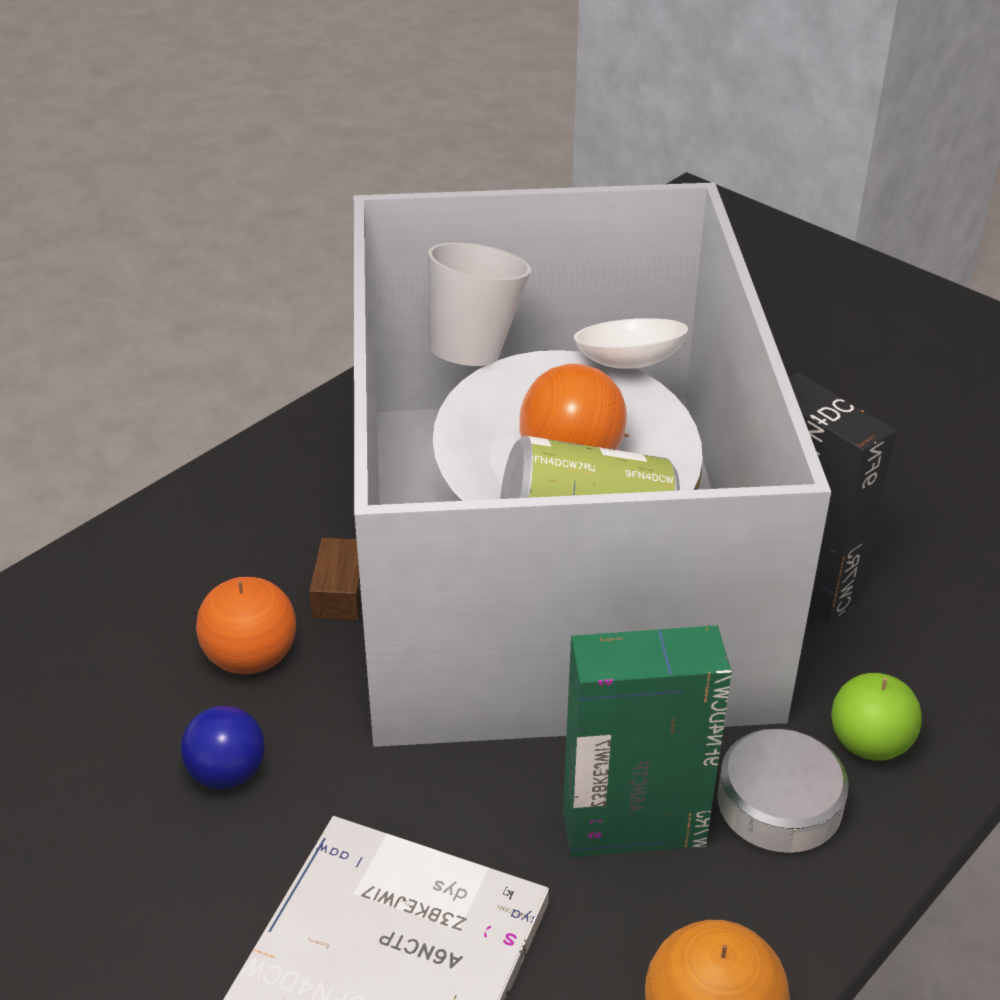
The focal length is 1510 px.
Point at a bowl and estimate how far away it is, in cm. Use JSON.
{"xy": [631, 337], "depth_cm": 121.9}
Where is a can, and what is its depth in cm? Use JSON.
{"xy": [782, 790], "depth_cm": 100.2}
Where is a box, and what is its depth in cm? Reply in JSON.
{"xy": [643, 738], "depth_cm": 93.0}
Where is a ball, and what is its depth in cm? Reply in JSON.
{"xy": [222, 747], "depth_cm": 101.1}
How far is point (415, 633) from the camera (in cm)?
100.4
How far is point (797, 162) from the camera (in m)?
2.386
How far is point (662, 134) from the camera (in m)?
2.552
